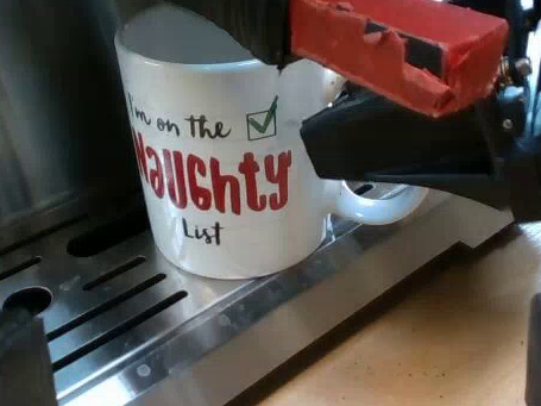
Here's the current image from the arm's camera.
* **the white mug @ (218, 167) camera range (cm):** 26.2
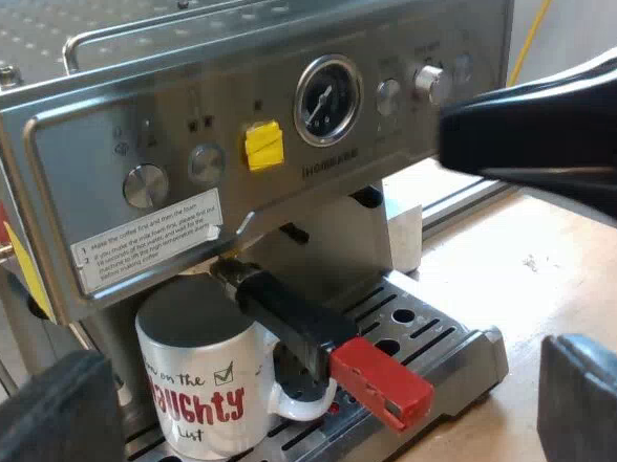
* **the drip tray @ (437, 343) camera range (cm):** 49.3
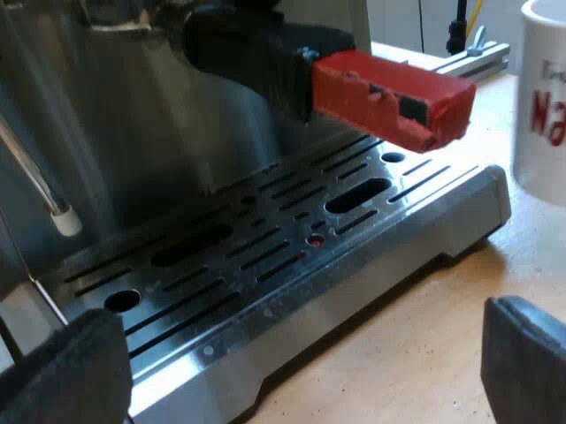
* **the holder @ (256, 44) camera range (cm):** 17.9
